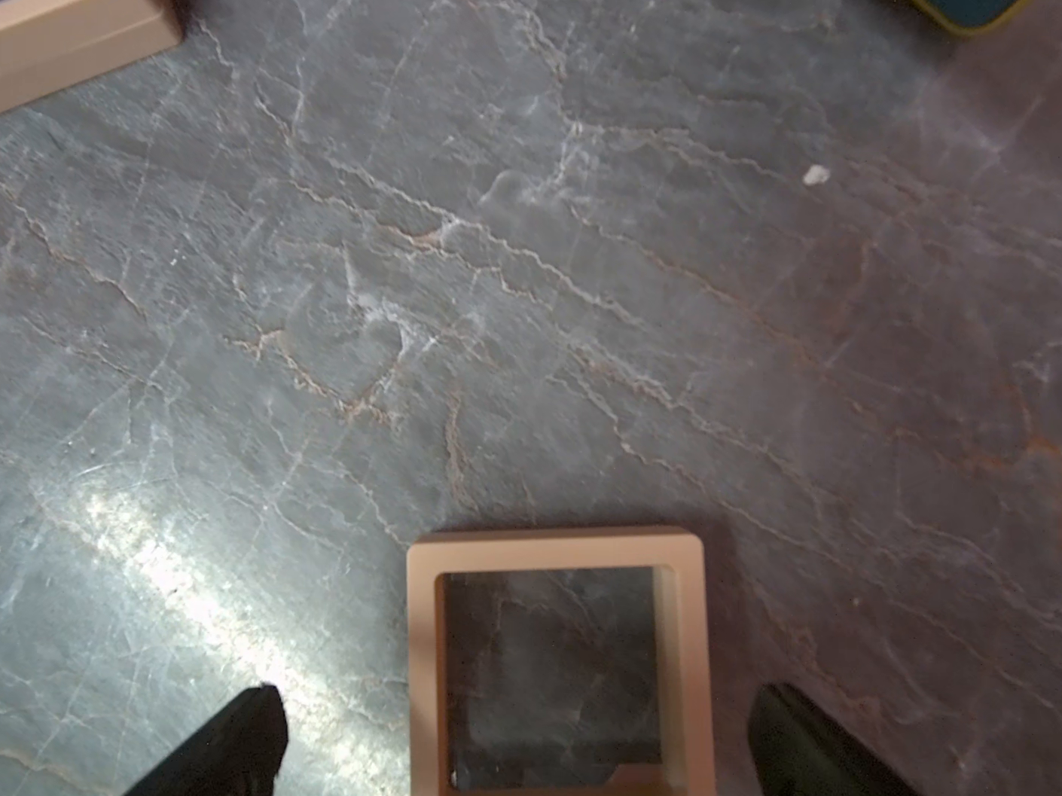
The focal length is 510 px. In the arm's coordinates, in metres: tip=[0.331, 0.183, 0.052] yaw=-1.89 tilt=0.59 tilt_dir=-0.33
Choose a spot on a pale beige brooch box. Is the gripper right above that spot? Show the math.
Pale beige brooch box: pixel (558, 701)
Going straight down, the gripper lands at: (510, 652)
Offset right in the picture ≈ 0.012 m
Offset up in the picture ≈ -0.012 m
Picture right, in the arm's axes = (cos(yaw), sin(yaw)) = (cos(-1.89), sin(-1.89)) = (-0.314, -0.949)
Picture up, in the arm's axes = (-sin(yaw), cos(yaw)) = (0.949, -0.314)
Move = offset right · picture right + offset up · picture up = 0.012 · (-0.314, -0.949) + (-0.012) · (0.949, -0.314) = (-0.015, -0.008) m
Goal = tip + move = (0.331, 0.183) + (-0.015, -0.008) = (0.316, 0.175) m
Length of the move = √((-0.015)² + (-0.008)²) = 0.017 m
Lined up (within 0.02 m)? 0.017 < 0.02, so yes
